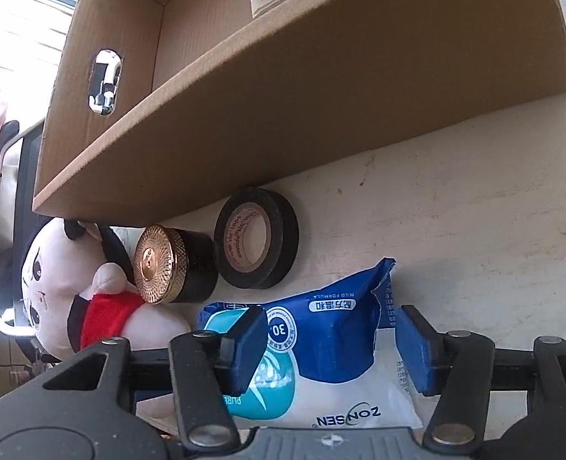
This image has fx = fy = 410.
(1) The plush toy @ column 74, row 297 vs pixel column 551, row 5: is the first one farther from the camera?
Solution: yes
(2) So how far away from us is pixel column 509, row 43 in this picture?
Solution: 0.103 metres
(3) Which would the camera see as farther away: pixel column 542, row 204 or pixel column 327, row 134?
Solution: pixel column 327, row 134
